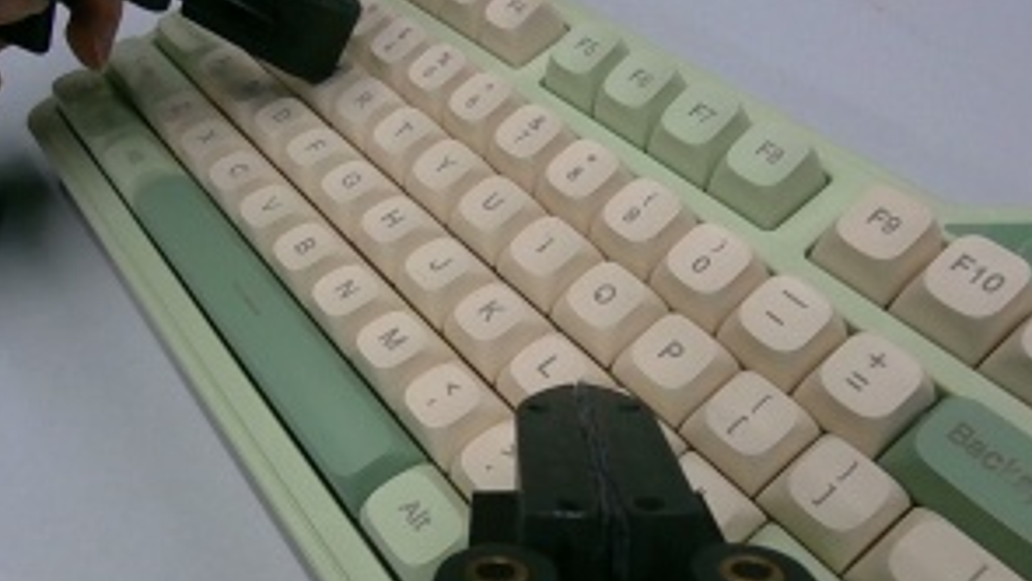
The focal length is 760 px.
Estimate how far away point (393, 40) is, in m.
0.21
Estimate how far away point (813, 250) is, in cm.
15.3
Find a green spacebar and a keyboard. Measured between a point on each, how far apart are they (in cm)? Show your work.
Green spacebar: pixel (344, 425), depth ≈ 15.1 cm
Keyboard: pixel (512, 215), depth ≈ 16.9 cm
Gap across the image ≈ 5.7 cm
Depth gap = 16.9 − 15.1 = 1.8 cm
Straight-line distance = √(gap across the image² + depth gap²) = √(5.7² + 1.8²) = 6.0 cm
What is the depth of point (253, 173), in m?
0.20
